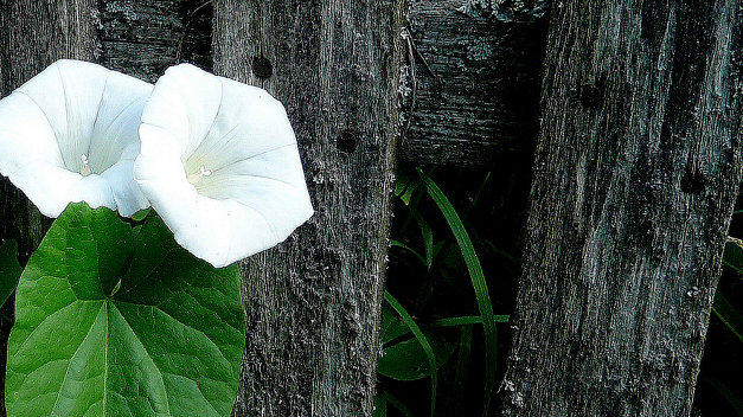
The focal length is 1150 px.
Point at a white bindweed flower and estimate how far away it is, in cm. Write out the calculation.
Location: (219, 166)
Edges: (167, 71), (267, 247)
Apparent size = √((267 - 167)² + (247 - 71)²) = 202 px
Real size ≈ 6.0 cm
Depth = focal length · real size / apparent size = 1150 · 6.0 / 202 = 34.2 cm
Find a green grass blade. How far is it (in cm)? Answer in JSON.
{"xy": [478, 289], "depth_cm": 43.4}
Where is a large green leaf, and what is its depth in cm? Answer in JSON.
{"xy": [117, 383], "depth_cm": 36.0}
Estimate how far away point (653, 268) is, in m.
0.372
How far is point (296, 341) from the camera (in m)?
0.401
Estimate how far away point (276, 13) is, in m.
0.372
